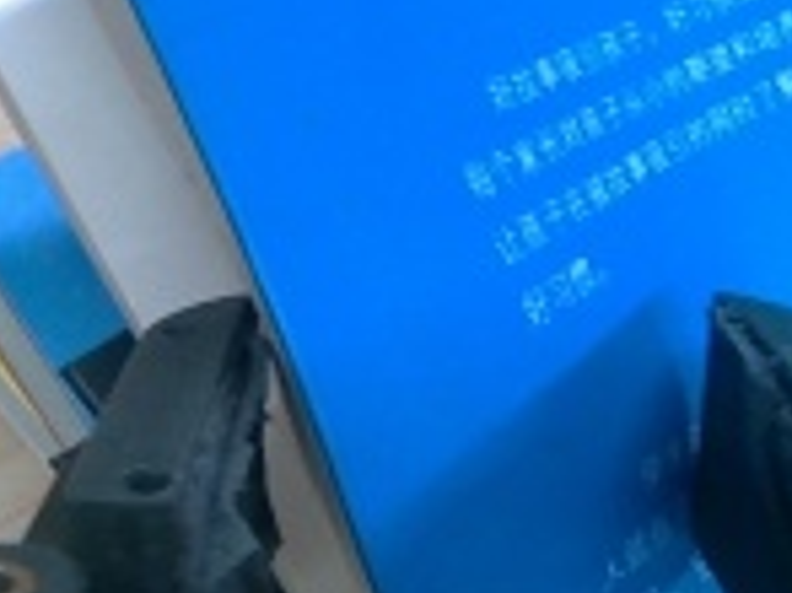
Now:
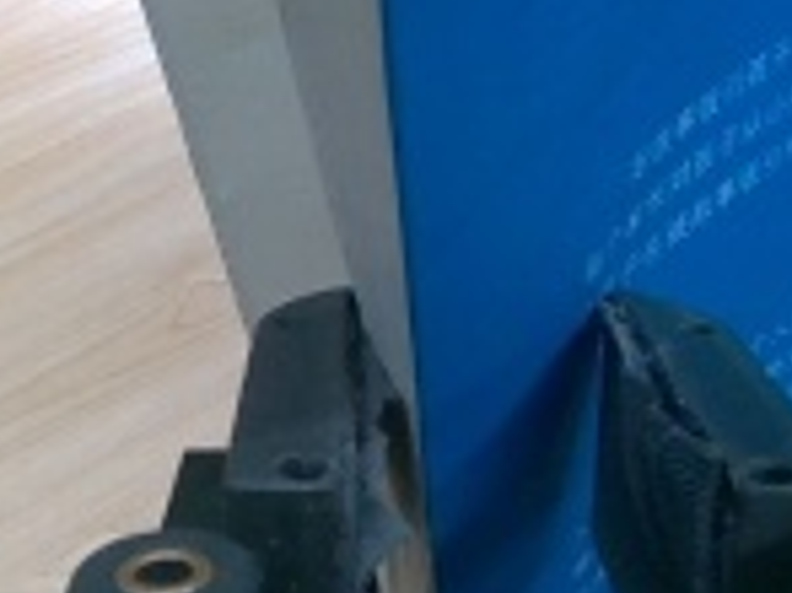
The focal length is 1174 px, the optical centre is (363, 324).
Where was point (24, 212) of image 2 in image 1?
out of view
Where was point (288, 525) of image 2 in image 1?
on the gripper
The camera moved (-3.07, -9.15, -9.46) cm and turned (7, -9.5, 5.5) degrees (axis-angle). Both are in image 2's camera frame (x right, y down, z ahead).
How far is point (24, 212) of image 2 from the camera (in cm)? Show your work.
Match in image 1: out of view, so can't triangulate
Estimated depth ≈ 40.5 cm
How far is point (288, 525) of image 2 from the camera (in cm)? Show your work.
Match in image 1: it moves with the camera, so can't triangulate
Estimated depth ≈ 7.6 cm
